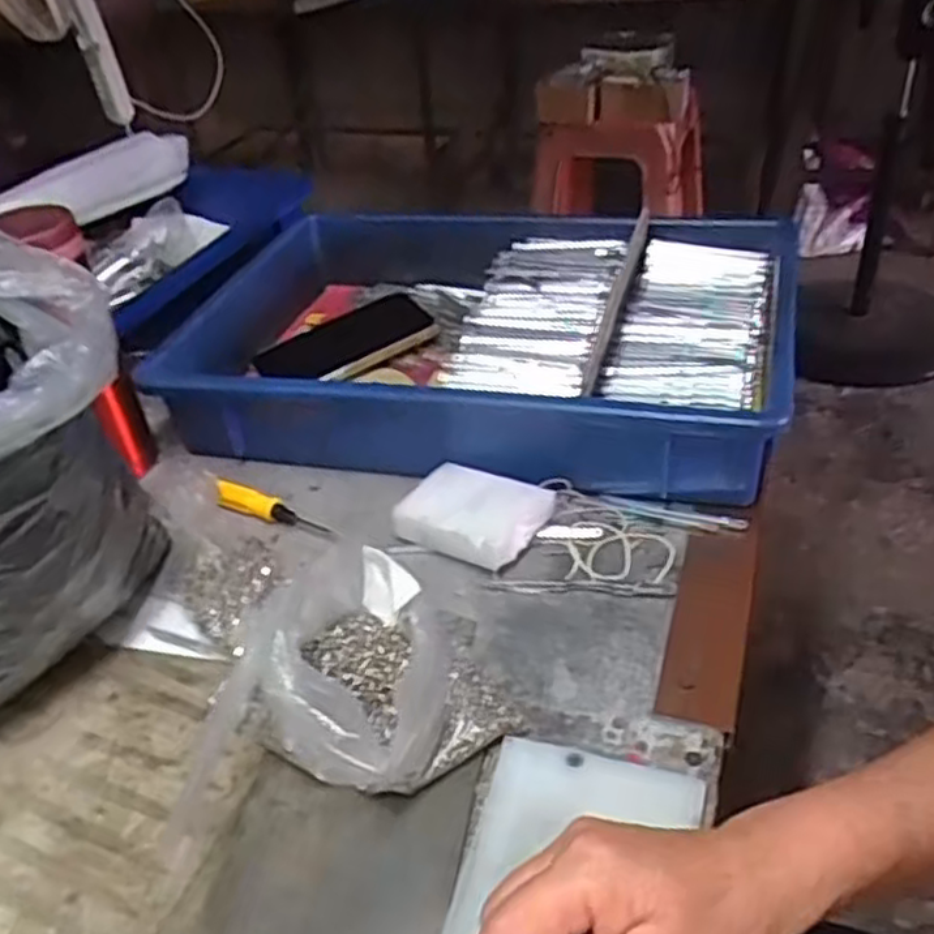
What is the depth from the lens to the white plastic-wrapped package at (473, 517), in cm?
55.3
